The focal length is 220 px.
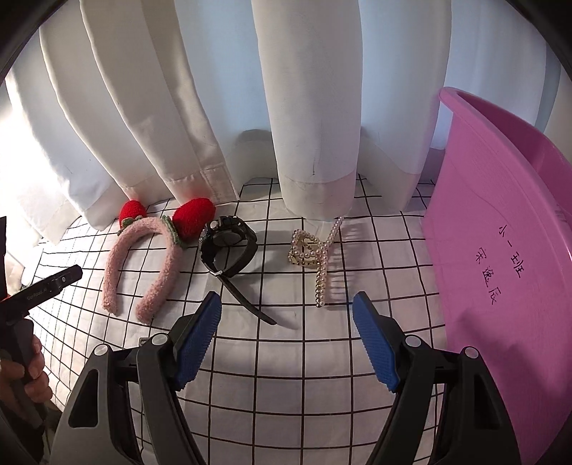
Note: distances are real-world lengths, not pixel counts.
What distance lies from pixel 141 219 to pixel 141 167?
3.27 inches

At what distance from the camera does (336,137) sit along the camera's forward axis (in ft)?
0.601

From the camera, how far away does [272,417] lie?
0.164m

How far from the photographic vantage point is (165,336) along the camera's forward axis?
7.2 cm

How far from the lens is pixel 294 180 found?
23.2 cm

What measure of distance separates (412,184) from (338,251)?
128 millimetres

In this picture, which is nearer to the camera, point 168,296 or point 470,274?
point 470,274

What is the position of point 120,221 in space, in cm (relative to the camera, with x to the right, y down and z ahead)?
(-28.3, -3.8, 29.6)

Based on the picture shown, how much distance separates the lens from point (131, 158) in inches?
10.01

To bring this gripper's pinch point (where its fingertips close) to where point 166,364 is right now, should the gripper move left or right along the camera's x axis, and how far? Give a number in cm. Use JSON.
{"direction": "left", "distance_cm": 4.5}

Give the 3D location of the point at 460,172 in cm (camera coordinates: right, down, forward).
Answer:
(15.6, -6.3, 14.4)

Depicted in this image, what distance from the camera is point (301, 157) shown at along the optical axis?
20.2 centimetres

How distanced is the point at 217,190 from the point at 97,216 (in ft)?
0.921

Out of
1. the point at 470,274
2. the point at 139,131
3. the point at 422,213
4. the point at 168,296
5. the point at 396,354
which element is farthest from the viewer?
the point at 422,213

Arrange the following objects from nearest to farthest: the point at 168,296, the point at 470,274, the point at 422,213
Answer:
the point at 470,274 < the point at 168,296 < the point at 422,213

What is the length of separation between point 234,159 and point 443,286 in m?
0.313

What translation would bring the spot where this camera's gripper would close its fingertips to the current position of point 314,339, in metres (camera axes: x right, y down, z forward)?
(0.027, 0.060, 0.076)

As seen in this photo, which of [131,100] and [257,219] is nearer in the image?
[131,100]

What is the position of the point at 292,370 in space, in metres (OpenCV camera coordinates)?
(0.006, 0.123, 0.190)

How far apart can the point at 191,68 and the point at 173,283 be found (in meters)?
0.247

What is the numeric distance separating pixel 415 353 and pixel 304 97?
7.14 inches

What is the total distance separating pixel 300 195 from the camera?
25.1 cm

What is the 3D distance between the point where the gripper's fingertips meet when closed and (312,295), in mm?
108

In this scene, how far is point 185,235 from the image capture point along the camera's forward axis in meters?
0.271

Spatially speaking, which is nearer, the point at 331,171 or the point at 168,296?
the point at 331,171

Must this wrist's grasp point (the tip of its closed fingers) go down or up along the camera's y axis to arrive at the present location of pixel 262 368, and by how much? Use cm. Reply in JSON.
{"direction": "down", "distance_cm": 8.7}

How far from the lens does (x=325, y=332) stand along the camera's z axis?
20.8 cm
